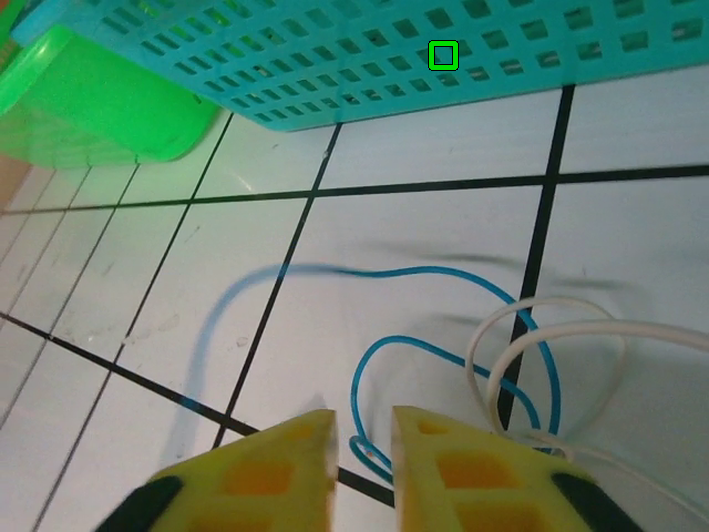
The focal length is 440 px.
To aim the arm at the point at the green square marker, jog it 2.5 cm to the right and 7.2 cm up.
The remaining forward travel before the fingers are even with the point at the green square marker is 7.9 cm.
